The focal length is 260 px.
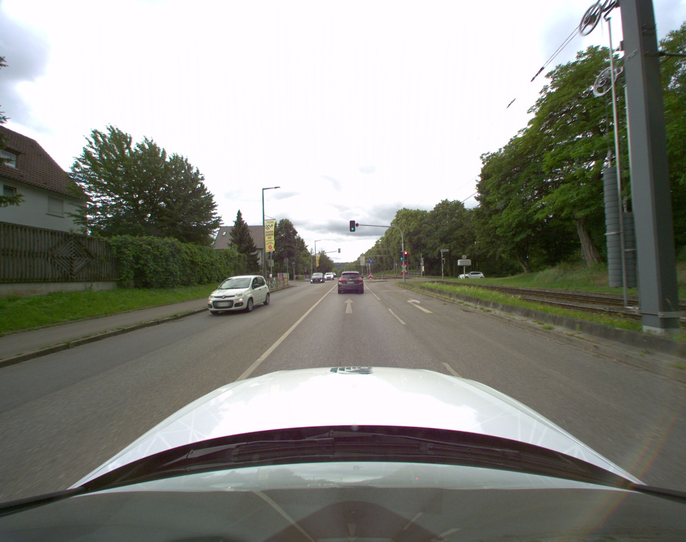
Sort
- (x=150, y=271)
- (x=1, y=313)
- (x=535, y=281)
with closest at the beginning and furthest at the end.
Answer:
(x=1, y=313), (x=150, y=271), (x=535, y=281)

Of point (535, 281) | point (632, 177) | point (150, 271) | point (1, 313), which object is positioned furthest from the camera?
point (535, 281)

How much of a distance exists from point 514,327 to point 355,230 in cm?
1888

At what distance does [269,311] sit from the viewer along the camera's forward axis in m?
10.7

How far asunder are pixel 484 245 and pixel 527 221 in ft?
26.3

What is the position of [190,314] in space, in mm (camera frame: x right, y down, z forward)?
(-6512, 1847, 10618)

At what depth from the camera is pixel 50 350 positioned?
562cm

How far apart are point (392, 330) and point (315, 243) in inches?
2830

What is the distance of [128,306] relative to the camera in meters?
10.8

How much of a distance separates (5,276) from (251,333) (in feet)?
31.3

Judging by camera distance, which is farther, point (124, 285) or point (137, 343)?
point (124, 285)

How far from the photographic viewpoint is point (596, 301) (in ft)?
39.1

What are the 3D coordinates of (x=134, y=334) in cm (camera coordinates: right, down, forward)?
(-604, 182, 727)

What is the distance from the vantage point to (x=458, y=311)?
9.45m

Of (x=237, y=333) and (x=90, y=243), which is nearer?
(x=237, y=333)

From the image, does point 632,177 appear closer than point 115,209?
Yes

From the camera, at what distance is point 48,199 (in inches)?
775

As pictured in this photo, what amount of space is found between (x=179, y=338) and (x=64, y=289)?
8488 mm

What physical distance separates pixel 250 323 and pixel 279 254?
41795 mm

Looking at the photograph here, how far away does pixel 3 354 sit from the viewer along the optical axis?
5.27 metres

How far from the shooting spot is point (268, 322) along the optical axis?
7.90m

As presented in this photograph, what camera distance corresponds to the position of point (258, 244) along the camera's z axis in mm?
57608

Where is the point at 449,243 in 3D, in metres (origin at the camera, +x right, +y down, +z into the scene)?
(17.78, -4.41, 44.93)
